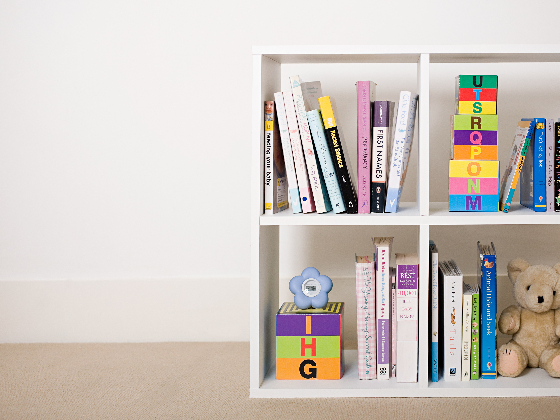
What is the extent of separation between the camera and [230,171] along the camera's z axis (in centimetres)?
153

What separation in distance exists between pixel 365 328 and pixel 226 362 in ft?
1.50

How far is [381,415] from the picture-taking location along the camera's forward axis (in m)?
1.03

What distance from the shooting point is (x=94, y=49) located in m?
1.51

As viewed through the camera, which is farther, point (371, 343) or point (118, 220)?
point (118, 220)

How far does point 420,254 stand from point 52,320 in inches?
48.0

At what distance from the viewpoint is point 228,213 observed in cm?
154

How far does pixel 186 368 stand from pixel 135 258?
435mm

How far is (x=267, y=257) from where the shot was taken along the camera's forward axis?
47.7 inches

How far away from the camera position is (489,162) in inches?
44.6

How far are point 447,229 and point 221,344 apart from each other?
841 millimetres

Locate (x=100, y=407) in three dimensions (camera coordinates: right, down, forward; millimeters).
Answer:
(-424, 465, 1079)

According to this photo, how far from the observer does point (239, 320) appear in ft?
5.03

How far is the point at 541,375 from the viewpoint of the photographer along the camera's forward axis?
117 centimetres

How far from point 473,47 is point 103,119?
114cm

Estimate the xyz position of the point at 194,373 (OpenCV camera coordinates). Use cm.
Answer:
(-24, 46, 127)

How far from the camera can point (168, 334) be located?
1.54m

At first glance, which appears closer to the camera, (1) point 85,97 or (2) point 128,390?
(2) point 128,390

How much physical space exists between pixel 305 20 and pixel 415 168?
23.8 inches

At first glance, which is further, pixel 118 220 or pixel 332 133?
pixel 118 220

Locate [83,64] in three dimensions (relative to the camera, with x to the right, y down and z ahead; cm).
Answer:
(-65, -48, 151)
